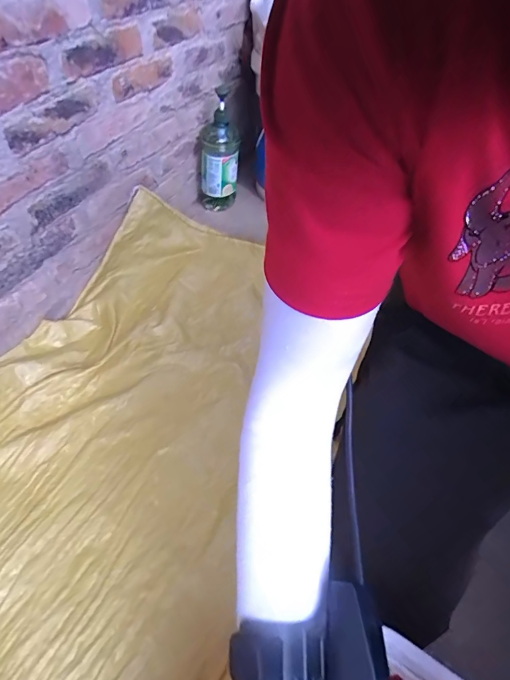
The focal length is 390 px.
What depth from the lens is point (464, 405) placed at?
1.255 ft

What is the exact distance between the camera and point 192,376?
0.680m

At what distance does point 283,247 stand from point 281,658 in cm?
24.2

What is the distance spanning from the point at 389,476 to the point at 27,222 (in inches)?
24.07

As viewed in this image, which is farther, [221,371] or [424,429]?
[221,371]

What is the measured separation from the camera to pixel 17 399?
1.976 ft

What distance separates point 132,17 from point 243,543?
79.1cm

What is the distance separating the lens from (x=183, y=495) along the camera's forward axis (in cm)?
55.2

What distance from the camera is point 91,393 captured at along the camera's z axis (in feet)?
2.149

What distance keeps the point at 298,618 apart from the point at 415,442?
8.15 inches

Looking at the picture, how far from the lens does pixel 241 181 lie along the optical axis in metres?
1.046

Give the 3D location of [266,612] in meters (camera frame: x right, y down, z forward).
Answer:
(0.007, 0.166, 0.241)

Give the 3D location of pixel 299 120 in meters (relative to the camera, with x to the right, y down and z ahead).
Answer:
(0.021, -0.102, 0.183)

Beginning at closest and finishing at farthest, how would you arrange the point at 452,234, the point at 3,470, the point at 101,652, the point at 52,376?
the point at 452,234 < the point at 101,652 < the point at 3,470 < the point at 52,376

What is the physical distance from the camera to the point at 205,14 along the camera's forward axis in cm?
82.1

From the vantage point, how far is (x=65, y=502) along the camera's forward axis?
1.740 feet

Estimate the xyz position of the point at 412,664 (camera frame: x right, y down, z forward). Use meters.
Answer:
(0.131, 0.270, 0.327)

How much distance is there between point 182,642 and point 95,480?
23.2 centimetres

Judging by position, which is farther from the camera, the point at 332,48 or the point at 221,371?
the point at 221,371

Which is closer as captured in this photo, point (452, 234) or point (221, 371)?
point (452, 234)

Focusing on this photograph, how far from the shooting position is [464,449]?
37.7 cm

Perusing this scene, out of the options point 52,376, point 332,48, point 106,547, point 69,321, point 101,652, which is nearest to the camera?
point 332,48

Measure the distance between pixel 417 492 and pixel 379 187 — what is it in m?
0.307
